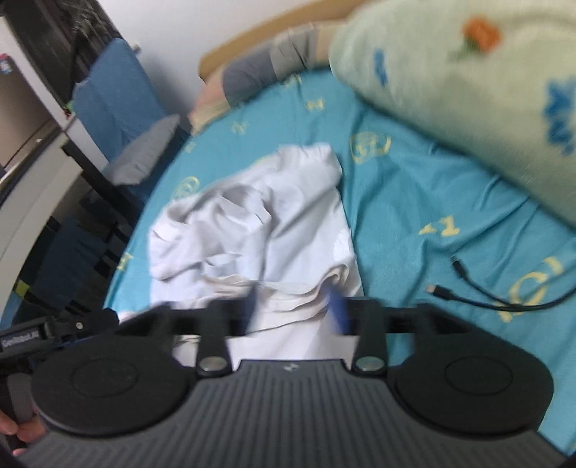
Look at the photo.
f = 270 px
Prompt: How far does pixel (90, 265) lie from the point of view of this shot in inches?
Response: About 39.3 inches

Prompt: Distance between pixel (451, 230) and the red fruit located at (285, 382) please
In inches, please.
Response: Not found

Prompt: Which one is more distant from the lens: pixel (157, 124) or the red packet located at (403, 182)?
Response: Not in frame

